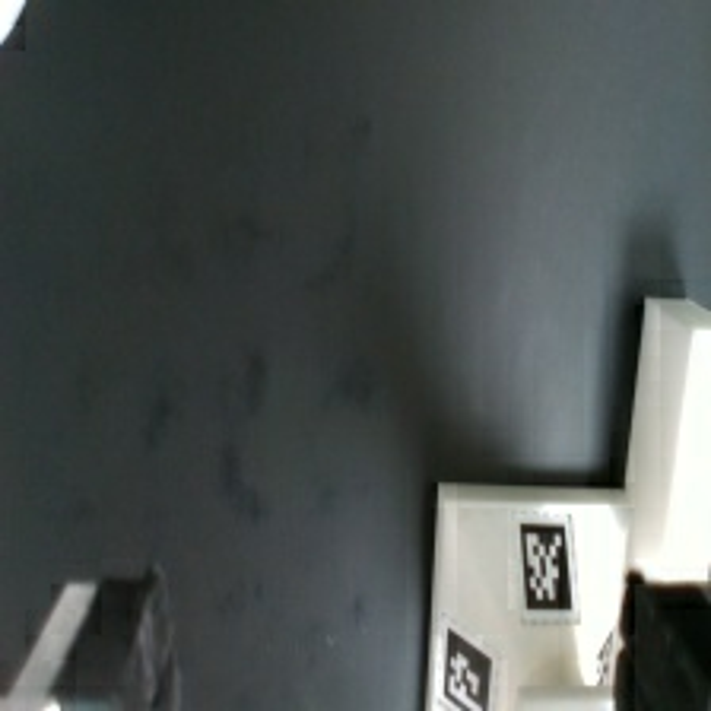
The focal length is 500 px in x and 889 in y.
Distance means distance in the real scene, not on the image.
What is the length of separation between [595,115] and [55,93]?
20.5 cm

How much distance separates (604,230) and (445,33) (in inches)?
3.18

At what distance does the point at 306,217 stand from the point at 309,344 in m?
0.029

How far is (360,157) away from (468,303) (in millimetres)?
56

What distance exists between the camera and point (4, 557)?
20.7cm

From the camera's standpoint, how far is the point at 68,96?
0.600 ft

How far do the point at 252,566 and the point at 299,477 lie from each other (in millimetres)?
31

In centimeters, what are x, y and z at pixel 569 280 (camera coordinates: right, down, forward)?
(8.7, -1.6, 21.0)

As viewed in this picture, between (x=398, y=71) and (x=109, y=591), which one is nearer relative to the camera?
(x=109, y=591)

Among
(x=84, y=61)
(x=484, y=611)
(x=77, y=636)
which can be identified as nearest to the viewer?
(x=77, y=636)

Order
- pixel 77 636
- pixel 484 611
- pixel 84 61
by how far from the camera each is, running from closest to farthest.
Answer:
pixel 77 636 → pixel 84 61 → pixel 484 611

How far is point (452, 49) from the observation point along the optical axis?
0.192 metres

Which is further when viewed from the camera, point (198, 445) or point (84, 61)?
point (198, 445)

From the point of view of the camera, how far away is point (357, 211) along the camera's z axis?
19.7 cm

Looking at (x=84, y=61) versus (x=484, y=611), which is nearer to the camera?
(x=84, y=61)

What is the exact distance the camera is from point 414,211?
0.199 m

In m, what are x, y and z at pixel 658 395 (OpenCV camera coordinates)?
(0.120, 0.010, 0.202)

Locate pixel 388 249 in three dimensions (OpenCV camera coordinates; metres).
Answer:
(0.011, -0.023, 0.201)

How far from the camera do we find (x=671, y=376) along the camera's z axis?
7.69 inches

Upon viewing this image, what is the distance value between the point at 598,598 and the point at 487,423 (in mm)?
60

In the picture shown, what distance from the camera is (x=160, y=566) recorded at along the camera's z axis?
0.697 ft

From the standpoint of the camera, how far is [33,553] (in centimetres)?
20.7

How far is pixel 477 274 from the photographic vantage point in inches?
8.09
